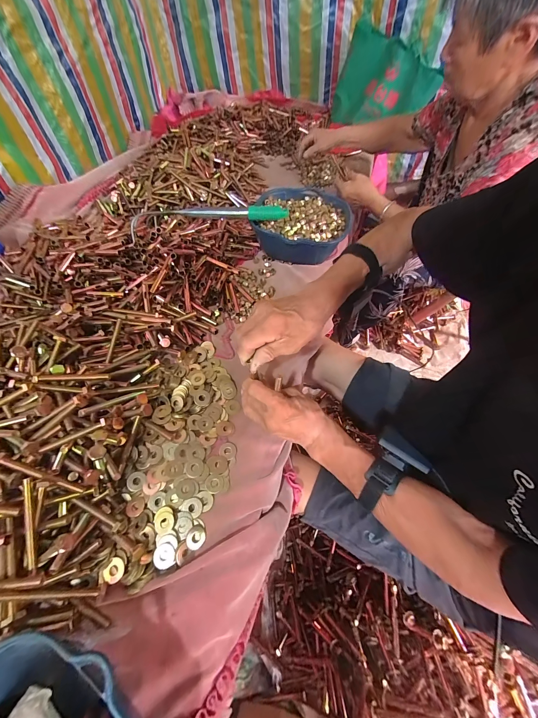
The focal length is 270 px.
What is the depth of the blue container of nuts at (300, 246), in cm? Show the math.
Opposite edges: (251, 226), (352, 226)
Physical span ≈ 24.6 cm
Apparent span = 352 − 251 = 101 px
Depth = focal length × physical span ÷ apparent span = 270 × 24.6 ÷ 101 = 65.8 cm
